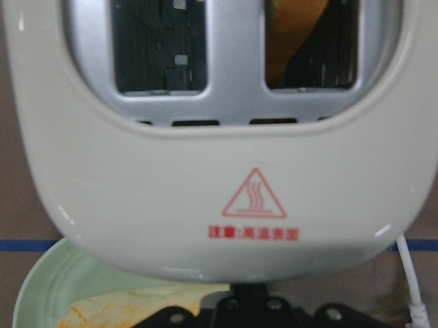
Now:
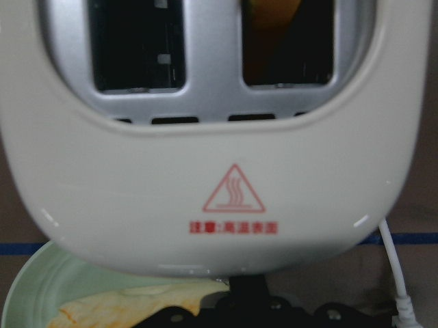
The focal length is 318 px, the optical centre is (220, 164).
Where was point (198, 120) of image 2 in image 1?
[219, 123]
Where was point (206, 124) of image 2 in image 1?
[227, 127]
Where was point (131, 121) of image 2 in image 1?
[152, 123]
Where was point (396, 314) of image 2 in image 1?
[410, 322]
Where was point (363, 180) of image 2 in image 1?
[386, 187]
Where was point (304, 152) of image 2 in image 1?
[327, 157]
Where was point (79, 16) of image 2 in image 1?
[102, 17]
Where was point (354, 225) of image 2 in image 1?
[375, 234]
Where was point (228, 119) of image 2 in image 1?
[250, 122]
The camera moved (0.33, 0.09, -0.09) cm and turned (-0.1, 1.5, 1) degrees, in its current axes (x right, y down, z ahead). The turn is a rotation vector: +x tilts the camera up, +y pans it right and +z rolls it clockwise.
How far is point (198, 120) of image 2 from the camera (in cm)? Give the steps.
Same point in image 1: (219, 123)
Lens distortion: small
Corrected for the turn = (219, 123) rotated by (0.1, -1.5, -1) degrees = (210, 123)
Shift in x = 210 - 198 = 12 px
Pixels from centre = 210 - 220 = -10 px
Depth = (focal length * move right - pixels from centre * move ahead) / shift = (318 * 0.33 - (-10) * (-0.09)) / 12 = (104.94 - 0.9) / 12 = 104.04 / 12 = 8.7 cm
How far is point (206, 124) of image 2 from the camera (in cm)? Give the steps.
Same point in image 1: (227, 127)
Lens distortion: small
Corrected for the turn = (227, 127) rotated by (0.1, -1.5, -1) degrees = (218, 126)
Shift in x = 218 - 206 = 12 px
Pixels from centre = 218 - 220 = -2 px
Depth = (focal length * move right - pixels from centre * move ahead) / shift = (318 * 0.33 - (-2) * (-0.09)) / 12 = (104.94 - 0.18) / 12 = 104.76 / 12 = 8.7 cm
